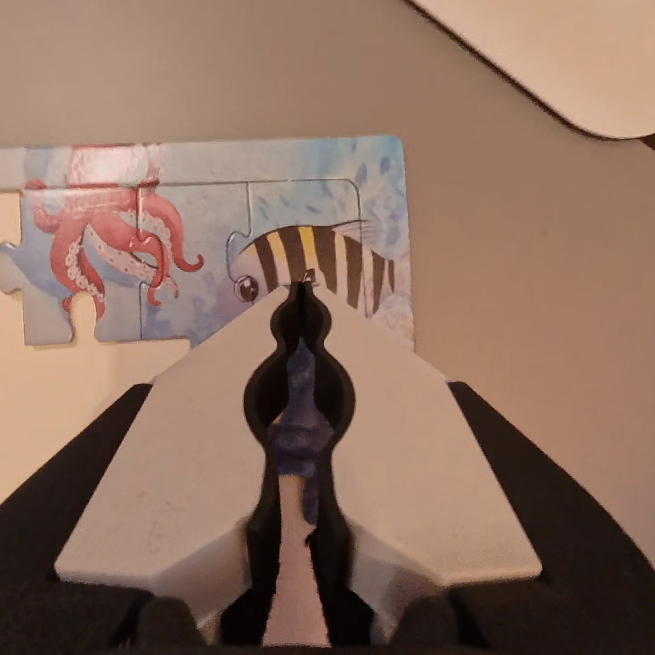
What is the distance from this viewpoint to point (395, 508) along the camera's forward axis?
7.2 cm

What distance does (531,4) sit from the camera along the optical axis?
0.17 meters

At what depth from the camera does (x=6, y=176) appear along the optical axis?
154 mm

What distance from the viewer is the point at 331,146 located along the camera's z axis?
0.538 ft

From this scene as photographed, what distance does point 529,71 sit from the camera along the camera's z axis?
0.550ft

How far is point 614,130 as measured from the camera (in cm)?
16.9

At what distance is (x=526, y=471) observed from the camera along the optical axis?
79 mm

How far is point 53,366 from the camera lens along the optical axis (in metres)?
0.15
